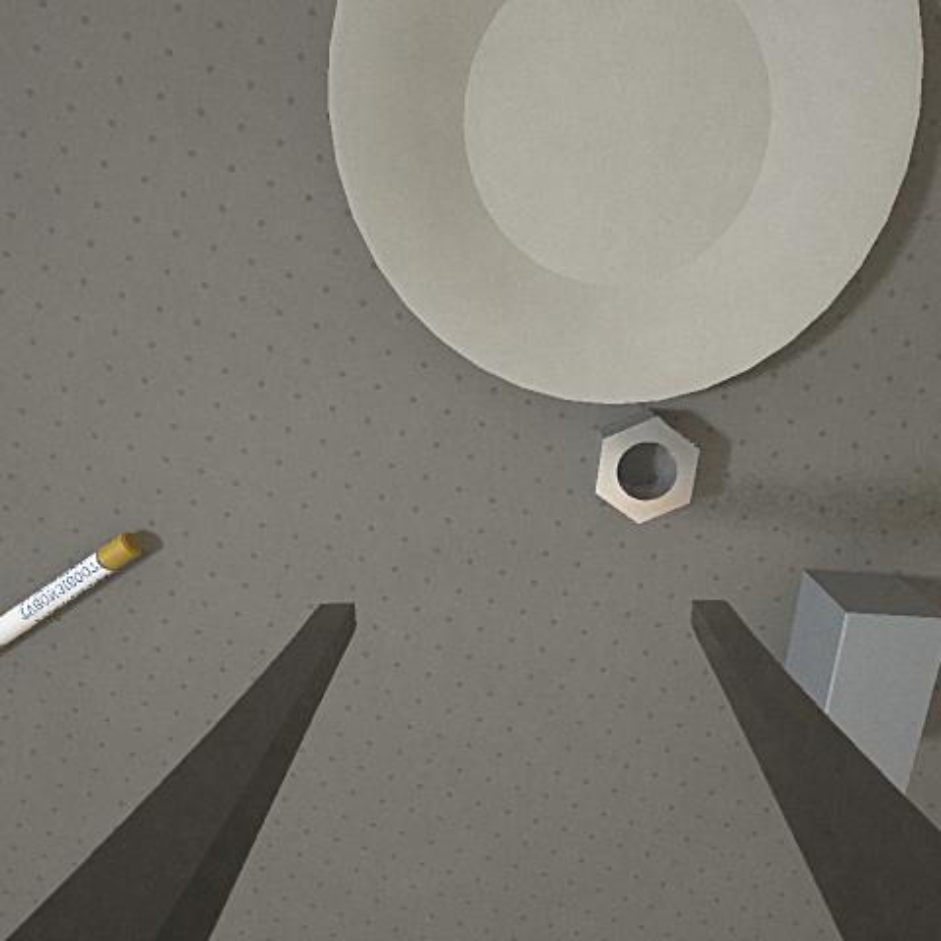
<question>how do i move the hand so it points straight at the plate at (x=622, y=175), left/right and up/down
Measure in cm. Use signs: + is right and up.</question>
<answer>[3.1, 10.1]</answer>
<question>Please estimate the fingertips' distance from the pen. Measure in cm.</question>
<answer>21.1</answer>
<question>Before grasping the block, what lateral and vertical alignment move is needed? Measure in cm. Positive means right and up.</question>
<answer>[11.4, -5.1]</answer>
<question>does the tool need to go right to center on the point at (x=663, y=859)
(yes/no)</question>
<answer>Yes</answer>
<question>How far should the fingers shift up or down, in the wrist frame, to be in line with the point at (x=663, y=859)? Measure in cm. Positive means up.</question>
<answer>-16.8</answer>
<question>How far must you still advance to be level with the block? Measure in cm.</question>
<answer>6.4</answer>
<question>If the end effector travels 20 centimetres straight along where it's pointed, does it stop short of the nut? (yes/no)</question>
<answer>No</answer>
<question>Operator question: is the nut to the gripper's left in this view? (yes/no)</question>
<answer>No</answer>
